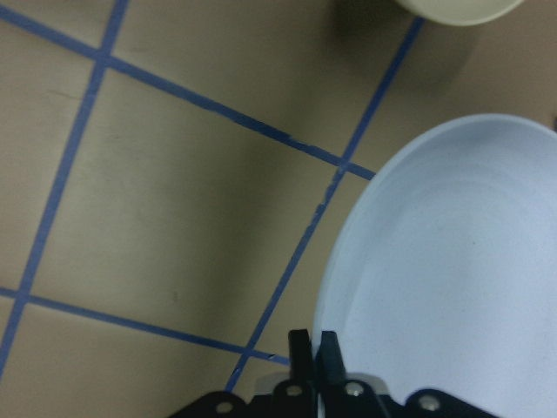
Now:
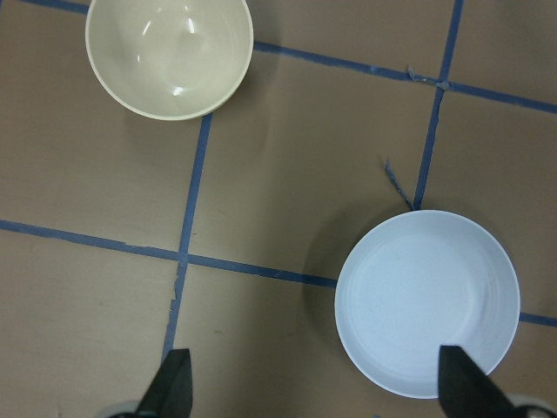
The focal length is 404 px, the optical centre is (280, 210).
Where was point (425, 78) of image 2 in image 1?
out of view
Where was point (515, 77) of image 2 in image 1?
out of view
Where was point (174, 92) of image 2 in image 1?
out of view
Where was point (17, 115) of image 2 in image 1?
out of view
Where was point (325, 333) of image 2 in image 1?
hidden
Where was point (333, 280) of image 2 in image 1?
hidden
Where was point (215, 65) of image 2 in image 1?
out of view
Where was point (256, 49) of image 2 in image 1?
out of view
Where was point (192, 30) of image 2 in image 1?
out of view
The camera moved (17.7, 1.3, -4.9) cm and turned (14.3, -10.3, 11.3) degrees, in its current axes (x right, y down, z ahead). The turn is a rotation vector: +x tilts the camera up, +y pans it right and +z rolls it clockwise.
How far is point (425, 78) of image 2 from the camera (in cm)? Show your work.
Match in image 1: out of view, so can't triangulate
Depth by eye: about 44.4 cm
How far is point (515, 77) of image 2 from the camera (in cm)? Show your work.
Match in image 1: out of view, so can't triangulate
Depth by eye: about 45.0 cm
